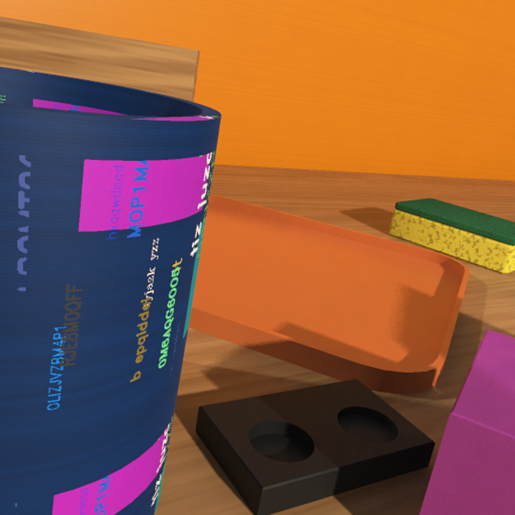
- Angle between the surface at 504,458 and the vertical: 0 degrees
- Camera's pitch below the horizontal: 18 degrees
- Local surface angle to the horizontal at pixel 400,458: 90 degrees
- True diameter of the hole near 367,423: 2.1 centimeters
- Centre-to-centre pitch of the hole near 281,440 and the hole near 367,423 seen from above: 3.5 centimeters
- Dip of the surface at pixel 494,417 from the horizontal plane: 0 degrees
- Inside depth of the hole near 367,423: 0.4 centimeters
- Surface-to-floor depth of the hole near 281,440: 0.5 centimeters
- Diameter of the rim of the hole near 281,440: 2.1 centimeters
